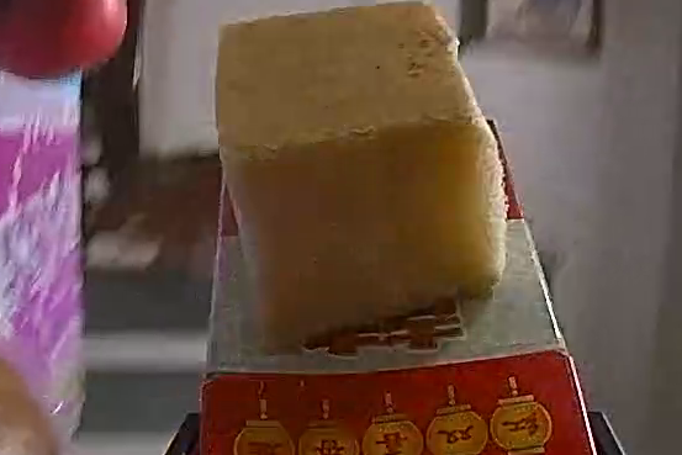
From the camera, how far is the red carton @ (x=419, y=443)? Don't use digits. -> Ten centimetres.
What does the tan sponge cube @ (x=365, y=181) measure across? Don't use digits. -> Four centimetres.
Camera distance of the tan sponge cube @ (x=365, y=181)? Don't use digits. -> Ten centimetres.
